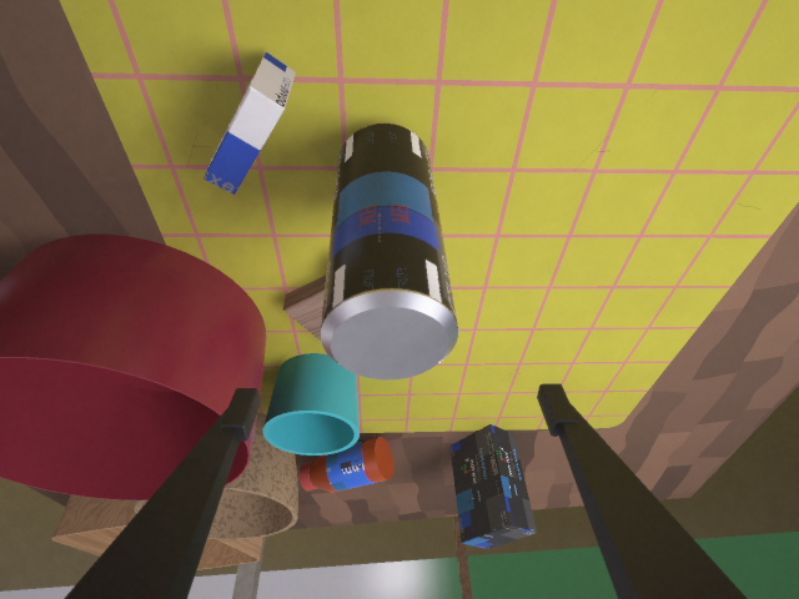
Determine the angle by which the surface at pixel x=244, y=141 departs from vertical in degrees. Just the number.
90
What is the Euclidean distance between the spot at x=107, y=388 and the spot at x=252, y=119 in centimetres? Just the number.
31.6
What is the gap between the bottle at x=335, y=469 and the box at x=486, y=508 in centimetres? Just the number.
6.7
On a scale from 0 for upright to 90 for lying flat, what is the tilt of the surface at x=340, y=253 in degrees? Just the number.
0
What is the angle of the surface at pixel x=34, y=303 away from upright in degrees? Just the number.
2
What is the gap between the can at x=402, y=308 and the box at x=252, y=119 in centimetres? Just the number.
3.9
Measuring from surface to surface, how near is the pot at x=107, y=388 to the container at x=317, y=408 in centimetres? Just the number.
1.2
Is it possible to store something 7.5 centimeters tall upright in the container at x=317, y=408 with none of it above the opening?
no
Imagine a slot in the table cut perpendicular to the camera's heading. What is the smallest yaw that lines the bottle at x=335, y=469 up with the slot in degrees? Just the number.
26
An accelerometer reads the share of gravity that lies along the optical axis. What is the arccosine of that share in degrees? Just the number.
47
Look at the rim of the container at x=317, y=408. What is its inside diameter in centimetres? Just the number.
7.1
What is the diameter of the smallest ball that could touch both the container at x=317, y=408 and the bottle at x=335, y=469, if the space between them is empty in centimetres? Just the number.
8.0
